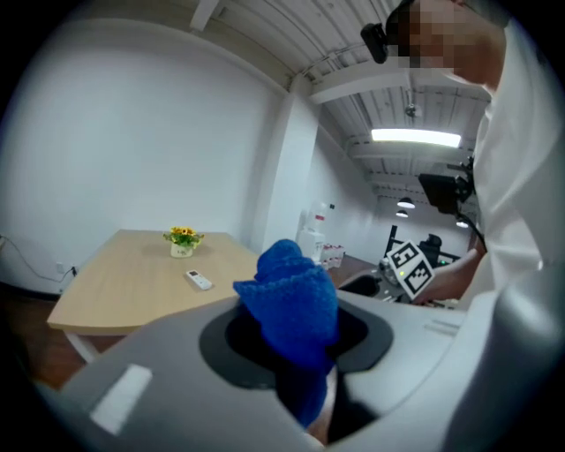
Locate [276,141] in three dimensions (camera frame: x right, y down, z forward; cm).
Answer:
(-7.7, -87.1, 128.3)

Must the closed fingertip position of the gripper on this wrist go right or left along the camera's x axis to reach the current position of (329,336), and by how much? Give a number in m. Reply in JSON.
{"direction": "right", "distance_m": 0.020}

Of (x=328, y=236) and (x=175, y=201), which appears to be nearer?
(x=175, y=201)

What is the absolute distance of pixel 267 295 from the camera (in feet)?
0.227

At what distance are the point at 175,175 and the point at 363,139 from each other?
3145mm

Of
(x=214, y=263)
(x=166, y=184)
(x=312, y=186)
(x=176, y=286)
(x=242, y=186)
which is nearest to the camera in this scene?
(x=176, y=286)

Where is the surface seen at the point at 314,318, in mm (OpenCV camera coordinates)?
(17, 54, 65)

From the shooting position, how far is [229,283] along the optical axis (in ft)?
1.752

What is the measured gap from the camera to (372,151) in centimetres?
231.6

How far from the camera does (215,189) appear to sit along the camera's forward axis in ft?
3.591

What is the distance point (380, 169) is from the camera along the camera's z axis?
3.201 metres

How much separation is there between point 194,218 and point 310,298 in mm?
1238

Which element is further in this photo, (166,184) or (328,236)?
(328,236)

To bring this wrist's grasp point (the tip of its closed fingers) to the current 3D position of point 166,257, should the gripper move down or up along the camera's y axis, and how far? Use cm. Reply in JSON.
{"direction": "down", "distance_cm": 12.7}

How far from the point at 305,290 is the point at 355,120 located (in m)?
2.804

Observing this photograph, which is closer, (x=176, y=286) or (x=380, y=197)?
(x=176, y=286)

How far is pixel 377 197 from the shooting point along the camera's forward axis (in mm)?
4168

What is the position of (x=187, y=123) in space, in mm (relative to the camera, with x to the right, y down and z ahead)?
(-788, -823, 789)

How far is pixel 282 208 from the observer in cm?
137.7

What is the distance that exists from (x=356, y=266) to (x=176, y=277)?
3581mm

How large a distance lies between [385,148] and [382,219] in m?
2.570

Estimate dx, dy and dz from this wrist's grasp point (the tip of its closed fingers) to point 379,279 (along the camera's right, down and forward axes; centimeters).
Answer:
(19.4, 6.5, 12.5)

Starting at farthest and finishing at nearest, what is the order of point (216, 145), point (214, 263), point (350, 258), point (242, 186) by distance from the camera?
1. point (350, 258)
2. point (242, 186)
3. point (216, 145)
4. point (214, 263)

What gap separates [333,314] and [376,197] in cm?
544.5

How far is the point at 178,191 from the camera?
35.12 inches

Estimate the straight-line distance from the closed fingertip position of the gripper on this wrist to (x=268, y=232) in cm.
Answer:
121.5

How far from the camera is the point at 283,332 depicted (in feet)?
0.218
